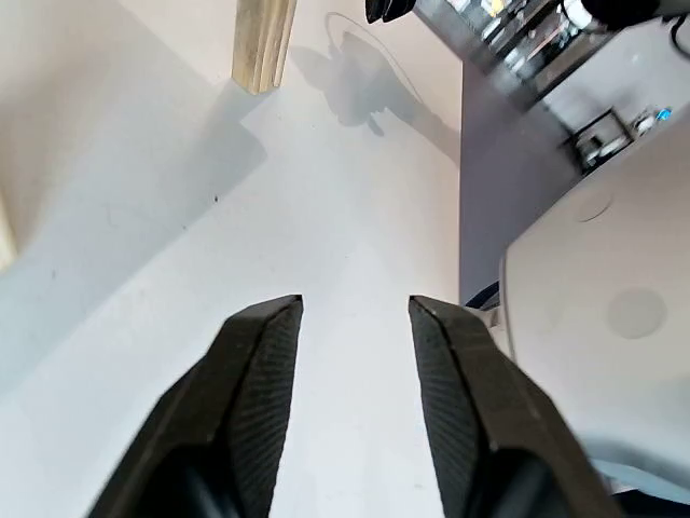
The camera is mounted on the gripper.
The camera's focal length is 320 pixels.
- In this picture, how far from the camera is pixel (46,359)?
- About 11.3 cm
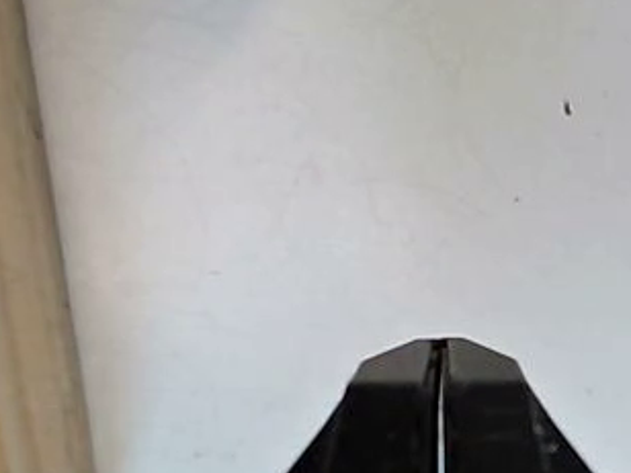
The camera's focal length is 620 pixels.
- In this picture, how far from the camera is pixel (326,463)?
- About 6.5 cm
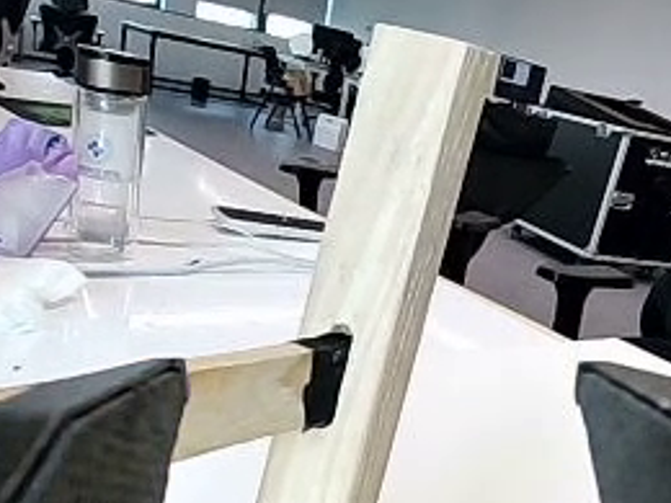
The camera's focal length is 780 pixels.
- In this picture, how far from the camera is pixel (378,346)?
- About 22.7 cm
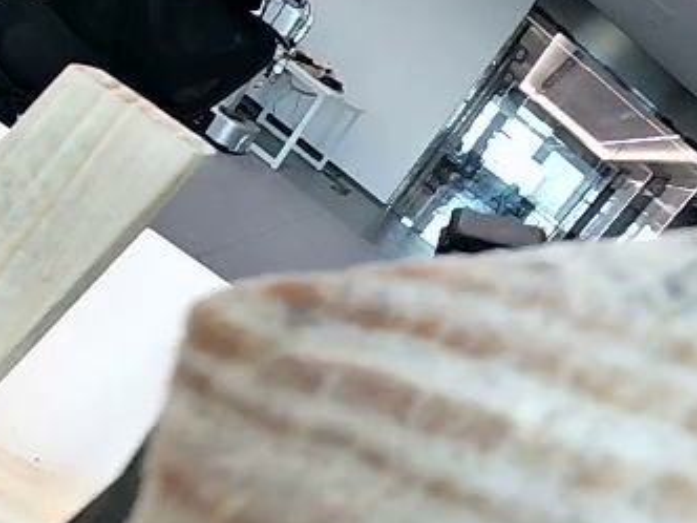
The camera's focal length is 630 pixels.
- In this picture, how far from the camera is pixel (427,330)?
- About 6.1 cm
